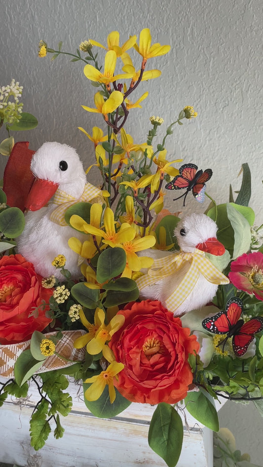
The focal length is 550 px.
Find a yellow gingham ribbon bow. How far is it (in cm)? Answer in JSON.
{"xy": [186, 280], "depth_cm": 55.3}
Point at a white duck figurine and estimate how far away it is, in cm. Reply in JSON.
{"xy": [50, 218], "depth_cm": 59.9}
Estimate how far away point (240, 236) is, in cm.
57.4
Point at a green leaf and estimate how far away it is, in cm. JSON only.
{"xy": [239, 231], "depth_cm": 57.2}
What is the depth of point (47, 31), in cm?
78.7
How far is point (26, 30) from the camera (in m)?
0.797
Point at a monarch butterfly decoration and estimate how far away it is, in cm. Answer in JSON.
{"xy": [190, 181], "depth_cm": 56.8}
